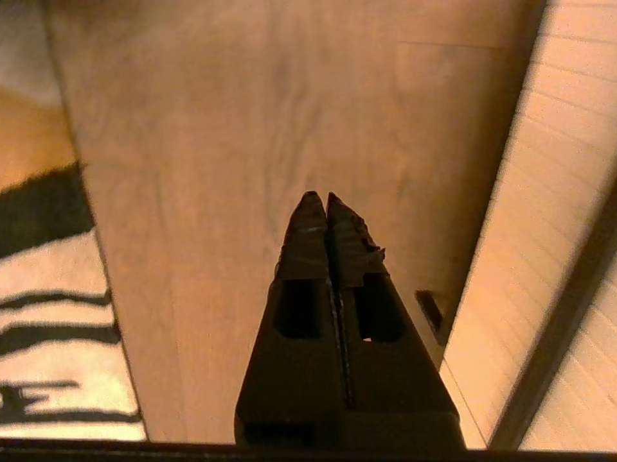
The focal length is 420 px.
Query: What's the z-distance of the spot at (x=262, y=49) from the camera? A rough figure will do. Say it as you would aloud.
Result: Forty-three centimetres
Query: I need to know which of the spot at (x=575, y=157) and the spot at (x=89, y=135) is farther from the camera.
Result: The spot at (x=89, y=135)
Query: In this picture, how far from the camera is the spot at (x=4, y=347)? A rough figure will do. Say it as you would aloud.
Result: Fifty-eight centimetres
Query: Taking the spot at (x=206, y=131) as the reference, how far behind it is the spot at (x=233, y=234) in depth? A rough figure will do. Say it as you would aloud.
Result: Seven centimetres
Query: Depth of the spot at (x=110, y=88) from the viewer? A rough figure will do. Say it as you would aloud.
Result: Forty-three centimetres
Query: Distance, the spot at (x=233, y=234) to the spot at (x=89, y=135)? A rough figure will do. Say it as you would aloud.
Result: Twenty-one centimetres
